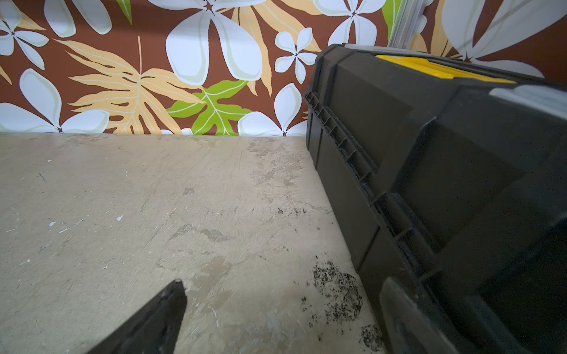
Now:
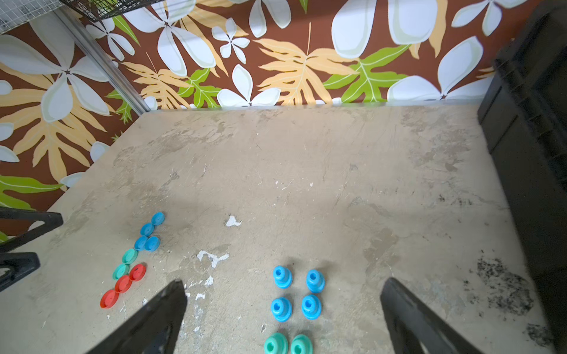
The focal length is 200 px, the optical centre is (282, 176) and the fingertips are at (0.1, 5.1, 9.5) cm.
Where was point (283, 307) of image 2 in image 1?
out of view
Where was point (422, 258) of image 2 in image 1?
[257, 284]
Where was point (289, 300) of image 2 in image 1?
out of view
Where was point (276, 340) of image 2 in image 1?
out of view
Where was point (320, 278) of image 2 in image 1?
out of view
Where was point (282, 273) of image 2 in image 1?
out of view
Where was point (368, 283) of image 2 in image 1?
[178, 351]
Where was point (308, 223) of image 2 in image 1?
[90, 278]
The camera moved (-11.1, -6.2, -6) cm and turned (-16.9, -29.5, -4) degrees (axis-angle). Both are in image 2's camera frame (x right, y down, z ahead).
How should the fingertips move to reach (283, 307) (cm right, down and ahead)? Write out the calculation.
Same point in image 1: out of view, so can't triangulate
Depth ≈ 24.6 cm
Right of the camera ≈ 0.2 cm
Down from the camera ≈ 15.2 cm
From the fingertips = (right, down, depth) - fingertips = (0.2, 15.2, 24.6) - (0.1, 5.1, 9.5) = (0.1, 10.1, 15.1) cm
Between the fingers? no
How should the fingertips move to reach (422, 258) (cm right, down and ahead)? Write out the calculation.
Same point in image 1: (257, 284)
Lens distortion: small
Without the rotation = (257, 284) rotated by (16.9, 29.5, 4) degrees = (357, 221)
Shift in x = 357 - 422 = -65 px
Pixels from centre = 357 - 282 = 75 px
Depth = (focal length * move right - pixels from centre * move ahead) / shift = (200 * (-11.1) - 75 * (-6)) / (-65) = (-2220 - (-450)) / (-65) = -1770 / (-65) = 27.2 cm
Right of the camera ≈ 19.2 cm
Down from the camera ≈ 10.5 cm
From the fingertips = (right, down, depth) - fingertips = (19.2, 10.5, 27.2) - (0.1, 5.1, 9.5) = (19.1, 5.4, 17.7) cm
Between the fingers? no
